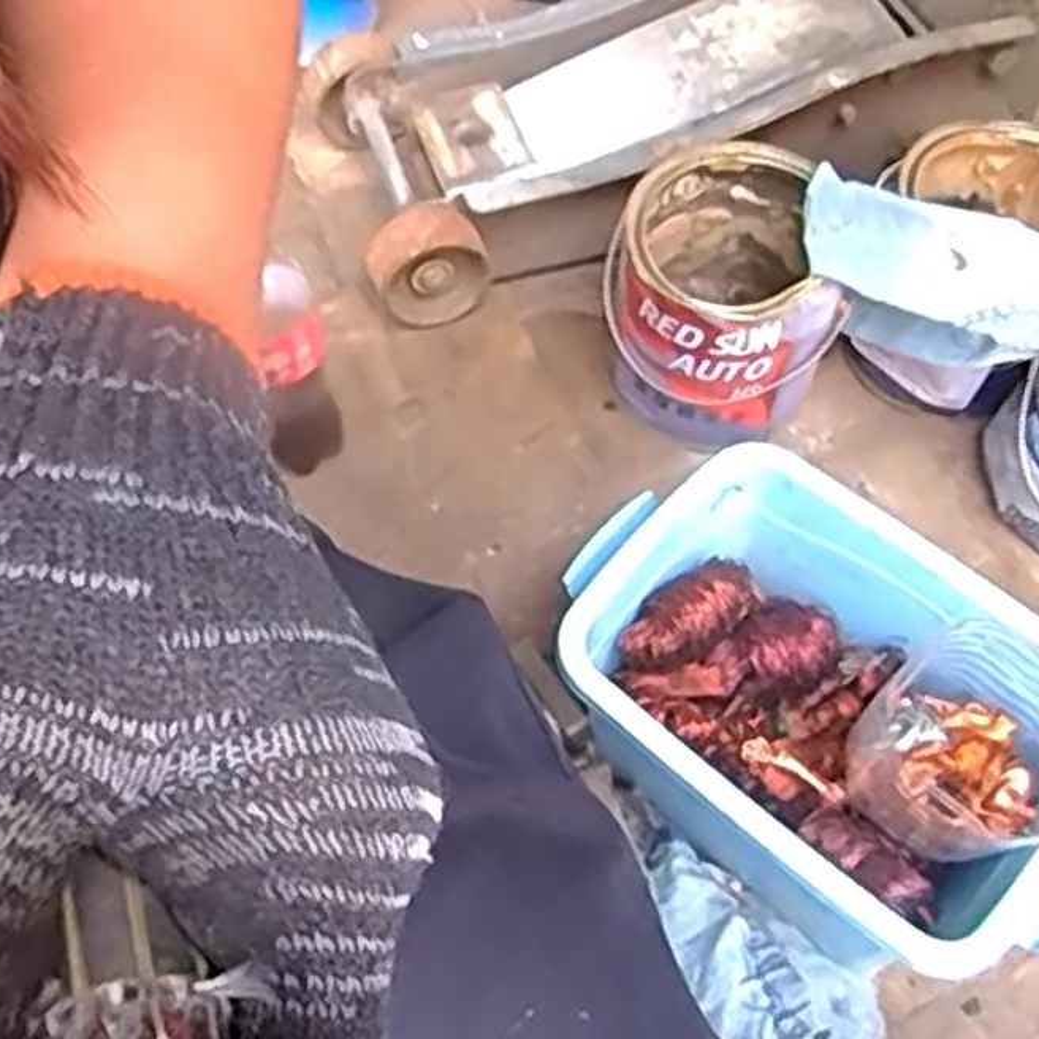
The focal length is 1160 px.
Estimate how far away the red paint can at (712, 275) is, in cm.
82.6
